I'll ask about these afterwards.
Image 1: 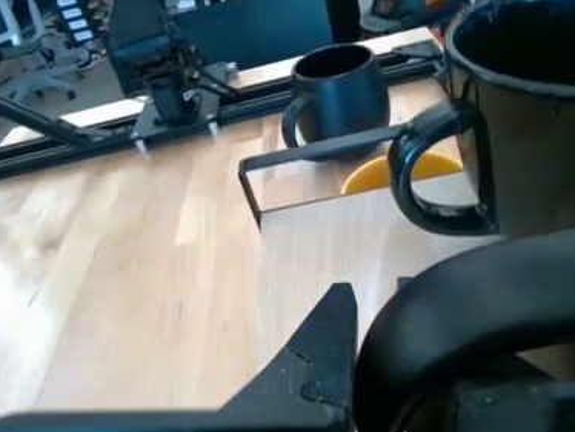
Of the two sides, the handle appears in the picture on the right.
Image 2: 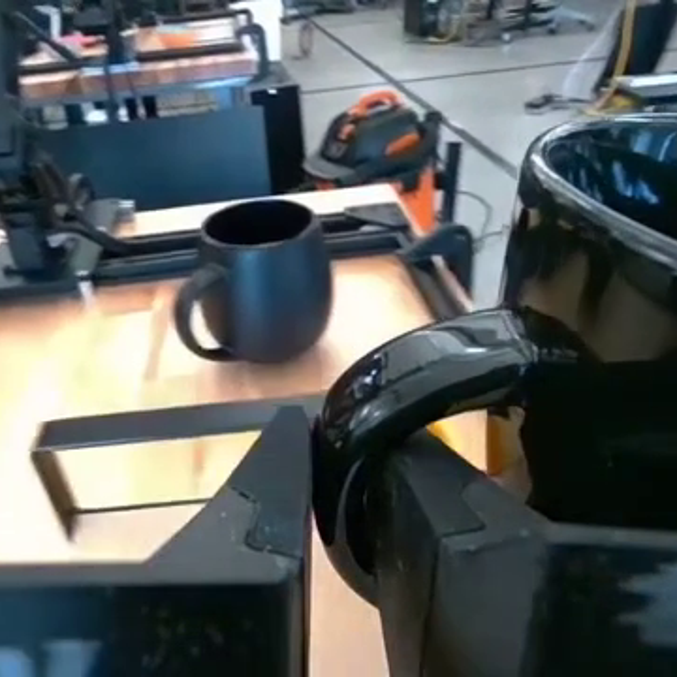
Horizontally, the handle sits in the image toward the left.
